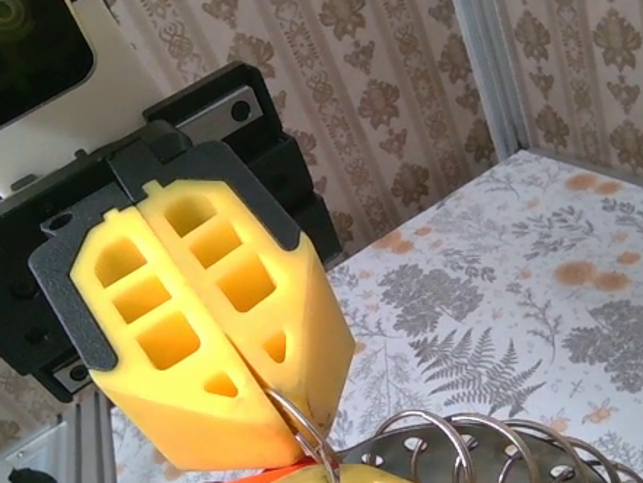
Is the point at (107, 26) at less than 30 centimeters from the camera? Answer: yes
dist the point at (22, 132) to the point at (229, 167)? Give it in centimetres. Answer: 5.2
In the actual world, the point at (188, 216) is how far from the point at (107, 26)? Give it in centimetres. Answer: 5.0
Which one is closer to the lens, the point at (229, 167) or the point at (385, 101), in this image? Answer: point at (229, 167)
